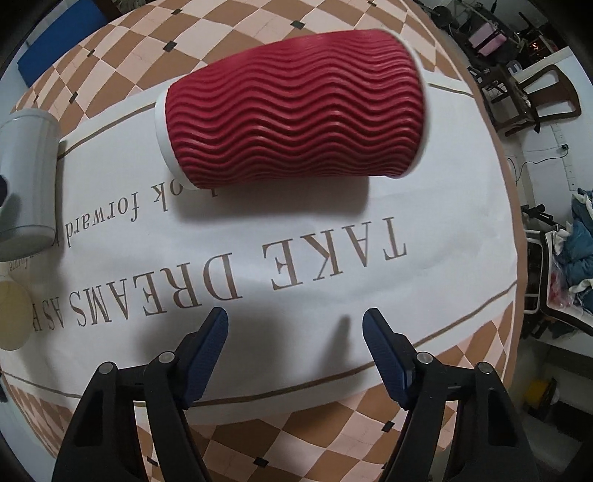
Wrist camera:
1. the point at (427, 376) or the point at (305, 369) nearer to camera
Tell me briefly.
The point at (427, 376), by the look of it.
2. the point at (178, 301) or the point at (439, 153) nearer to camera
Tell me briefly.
The point at (178, 301), by the look of it.
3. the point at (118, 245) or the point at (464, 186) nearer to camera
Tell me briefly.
The point at (118, 245), by the look of it.
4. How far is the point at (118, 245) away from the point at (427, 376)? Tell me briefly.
Around 6.9 in, point to point.
